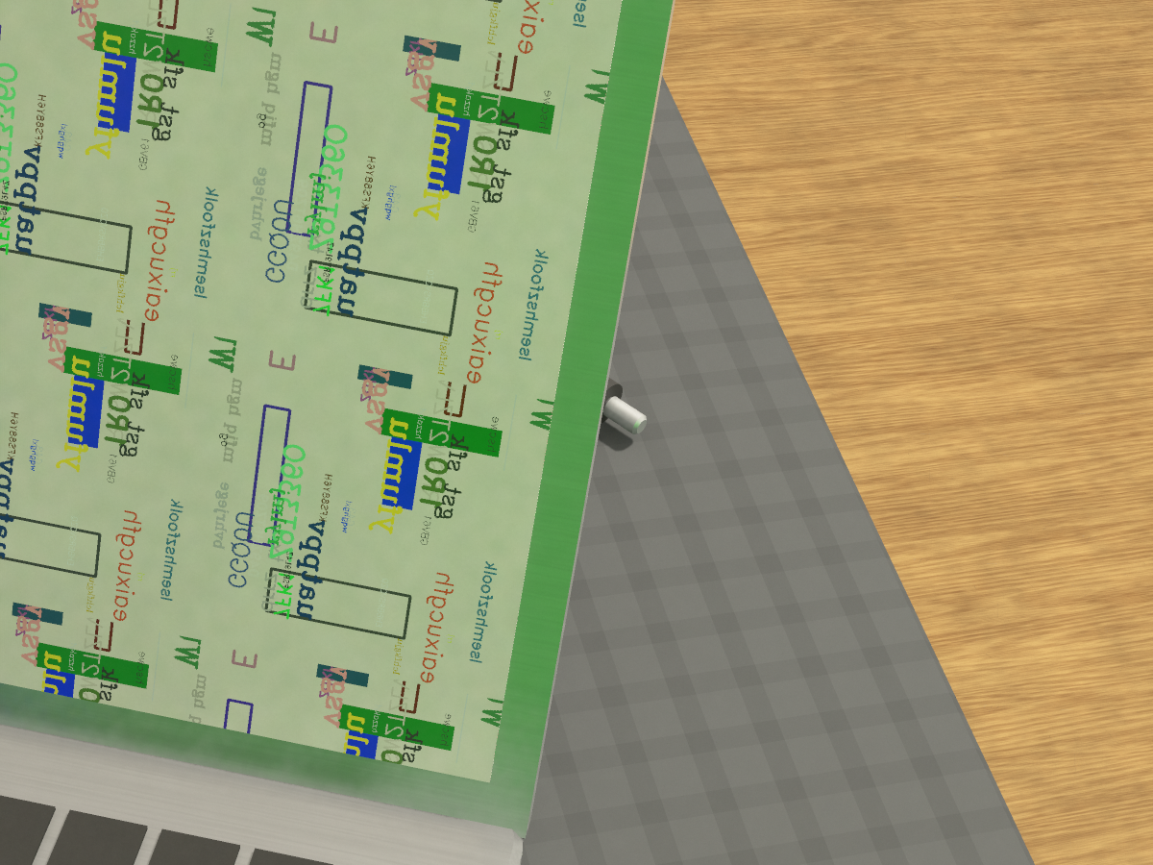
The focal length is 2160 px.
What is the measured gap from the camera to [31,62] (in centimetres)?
40.3

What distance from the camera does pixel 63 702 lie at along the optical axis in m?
0.443

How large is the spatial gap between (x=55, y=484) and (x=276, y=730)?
0.218 ft

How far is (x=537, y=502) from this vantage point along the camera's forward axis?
418 millimetres

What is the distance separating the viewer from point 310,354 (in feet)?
1.357

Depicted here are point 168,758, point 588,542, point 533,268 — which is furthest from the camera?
point 588,542

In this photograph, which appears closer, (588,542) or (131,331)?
(131,331)

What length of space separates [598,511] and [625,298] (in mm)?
79

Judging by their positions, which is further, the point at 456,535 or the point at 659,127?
the point at 659,127

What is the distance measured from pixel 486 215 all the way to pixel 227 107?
52 mm

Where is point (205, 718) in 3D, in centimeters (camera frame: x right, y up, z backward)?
(-7.5, -5.8, -43.9)

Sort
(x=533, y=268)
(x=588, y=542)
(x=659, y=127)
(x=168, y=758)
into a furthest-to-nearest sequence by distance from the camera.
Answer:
1. (x=659, y=127)
2. (x=588, y=542)
3. (x=168, y=758)
4. (x=533, y=268)

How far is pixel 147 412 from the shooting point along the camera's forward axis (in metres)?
0.421

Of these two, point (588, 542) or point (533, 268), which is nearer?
point (533, 268)

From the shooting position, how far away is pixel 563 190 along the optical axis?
0.398 meters

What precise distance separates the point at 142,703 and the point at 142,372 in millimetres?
70

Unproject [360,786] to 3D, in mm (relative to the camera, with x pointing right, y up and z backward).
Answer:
(-44, -72, -440)

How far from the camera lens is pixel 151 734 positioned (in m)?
0.442

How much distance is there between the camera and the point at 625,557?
1.676 ft

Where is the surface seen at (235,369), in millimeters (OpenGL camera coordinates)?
(-65, 12, -416)

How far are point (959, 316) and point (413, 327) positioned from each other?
162.0cm

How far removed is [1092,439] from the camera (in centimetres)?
188.2

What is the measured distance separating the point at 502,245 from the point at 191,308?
62 mm
